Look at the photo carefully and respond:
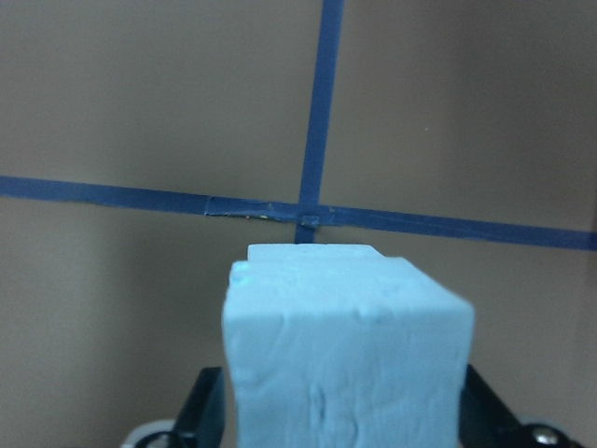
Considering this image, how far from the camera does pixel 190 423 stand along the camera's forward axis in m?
0.115

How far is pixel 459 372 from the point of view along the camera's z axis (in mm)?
122

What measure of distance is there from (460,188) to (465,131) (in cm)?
2.9

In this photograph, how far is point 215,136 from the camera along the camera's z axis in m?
0.214

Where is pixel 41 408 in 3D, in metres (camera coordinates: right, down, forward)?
(-0.132, 0.093, 0.219)

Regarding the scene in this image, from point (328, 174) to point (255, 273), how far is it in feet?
0.299

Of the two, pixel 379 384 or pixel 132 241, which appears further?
pixel 132 241

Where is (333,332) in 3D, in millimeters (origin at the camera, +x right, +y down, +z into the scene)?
(8, 26, 107)

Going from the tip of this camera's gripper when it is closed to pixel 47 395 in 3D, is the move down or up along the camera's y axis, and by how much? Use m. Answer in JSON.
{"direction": "down", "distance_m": 0.029}

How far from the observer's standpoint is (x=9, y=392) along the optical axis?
21.7 centimetres

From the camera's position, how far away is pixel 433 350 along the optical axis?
4.46 inches

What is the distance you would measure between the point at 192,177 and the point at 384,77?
0.108 metres

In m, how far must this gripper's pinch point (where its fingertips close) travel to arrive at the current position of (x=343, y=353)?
0.060

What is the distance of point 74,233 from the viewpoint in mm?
213

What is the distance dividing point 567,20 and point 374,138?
117 mm

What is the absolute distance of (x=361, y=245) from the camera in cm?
22.3

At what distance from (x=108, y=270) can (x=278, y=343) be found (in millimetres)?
142

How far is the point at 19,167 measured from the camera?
0.209 metres

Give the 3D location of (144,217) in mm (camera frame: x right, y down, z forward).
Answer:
(-78, -4, 215)

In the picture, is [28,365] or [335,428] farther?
[28,365]

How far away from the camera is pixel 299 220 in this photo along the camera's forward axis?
21.9cm

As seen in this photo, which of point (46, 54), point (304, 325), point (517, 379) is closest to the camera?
point (304, 325)

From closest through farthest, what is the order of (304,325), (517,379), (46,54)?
(304,325), (46,54), (517,379)

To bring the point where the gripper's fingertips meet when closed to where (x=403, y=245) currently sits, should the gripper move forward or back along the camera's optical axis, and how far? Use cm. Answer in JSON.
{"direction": "forward", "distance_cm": 6.4}

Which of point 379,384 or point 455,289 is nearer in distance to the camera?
point 379,384

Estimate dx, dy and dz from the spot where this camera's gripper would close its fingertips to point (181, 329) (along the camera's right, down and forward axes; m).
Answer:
(-0.073, -0.005, 0.060)

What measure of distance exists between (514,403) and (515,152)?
0.446 feet
